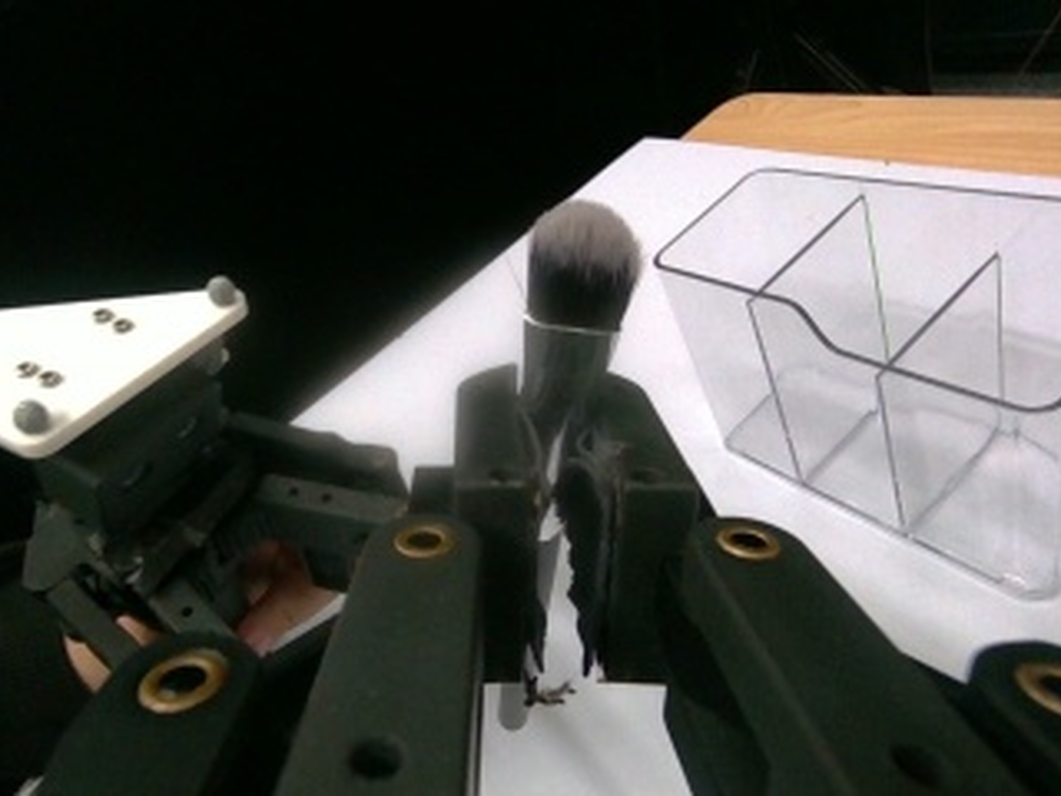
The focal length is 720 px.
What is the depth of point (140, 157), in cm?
78.7
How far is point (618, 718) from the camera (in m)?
0.25
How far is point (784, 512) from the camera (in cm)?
27.9
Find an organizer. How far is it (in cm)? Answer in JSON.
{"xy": [906, 416], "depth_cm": 20.5}
